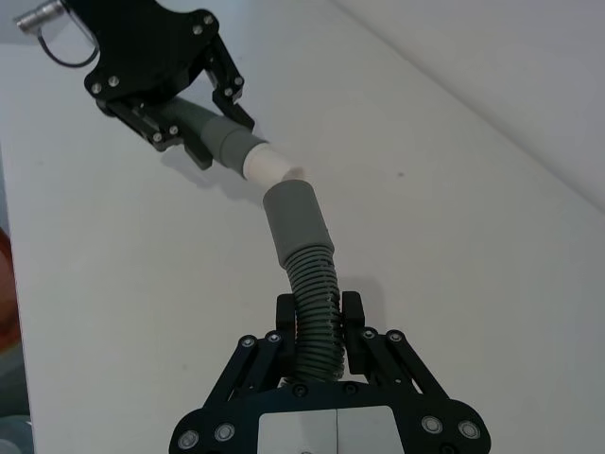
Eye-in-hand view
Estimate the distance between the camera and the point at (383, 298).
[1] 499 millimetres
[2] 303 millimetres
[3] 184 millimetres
2
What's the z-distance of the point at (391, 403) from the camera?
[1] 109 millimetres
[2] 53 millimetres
1
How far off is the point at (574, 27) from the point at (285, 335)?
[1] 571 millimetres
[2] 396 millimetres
2
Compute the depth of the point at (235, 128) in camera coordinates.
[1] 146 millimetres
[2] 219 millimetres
2
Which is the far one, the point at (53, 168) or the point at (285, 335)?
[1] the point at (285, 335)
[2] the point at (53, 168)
2
